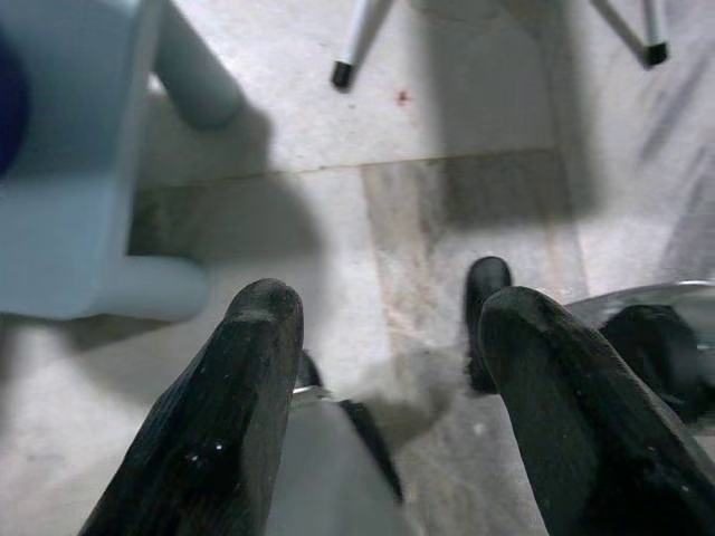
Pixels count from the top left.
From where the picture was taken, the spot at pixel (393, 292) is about 65 cm away.
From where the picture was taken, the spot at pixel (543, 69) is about 68 cm away.
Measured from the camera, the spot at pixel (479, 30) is 67 cm away.
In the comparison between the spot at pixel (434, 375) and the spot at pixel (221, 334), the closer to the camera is the spot at pixel (221, 334).
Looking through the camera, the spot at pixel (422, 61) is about 67 cm away.
